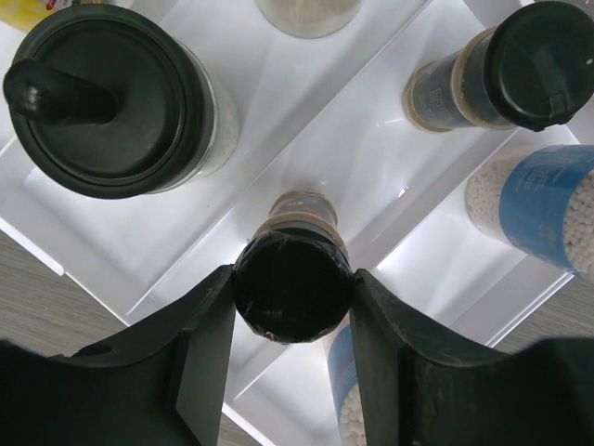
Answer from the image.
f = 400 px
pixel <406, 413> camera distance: 7 centimeters.
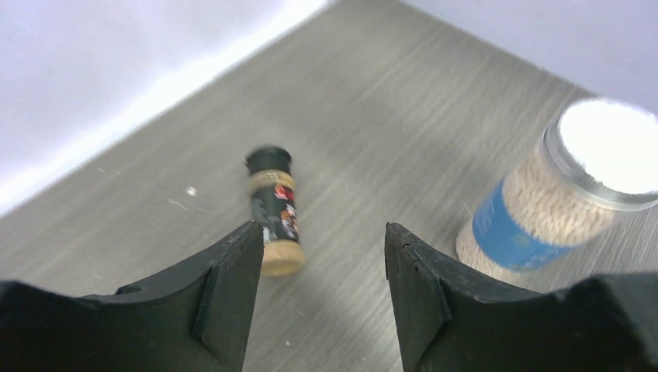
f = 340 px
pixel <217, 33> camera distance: 39 centimeters.
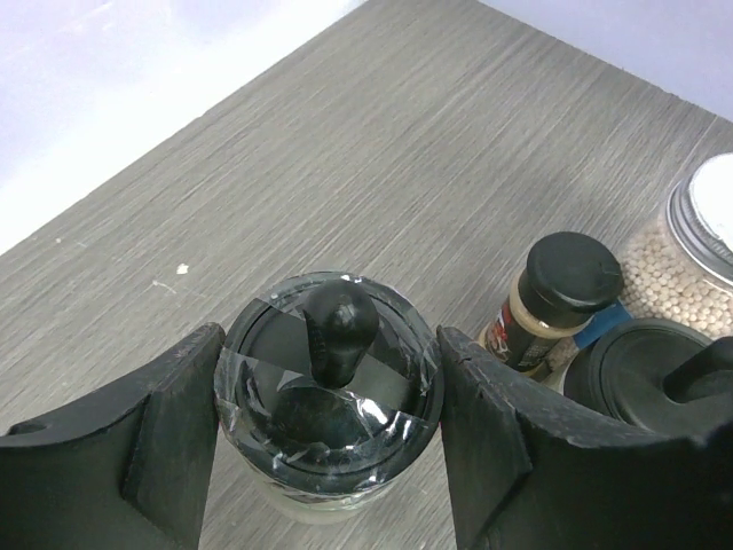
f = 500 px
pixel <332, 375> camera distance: 12 centimeters.
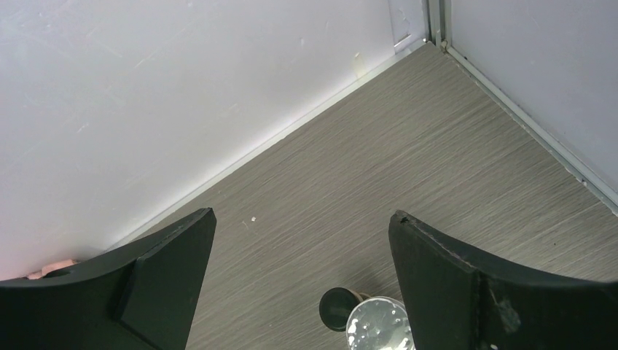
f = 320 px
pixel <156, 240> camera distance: 10 centimeters.
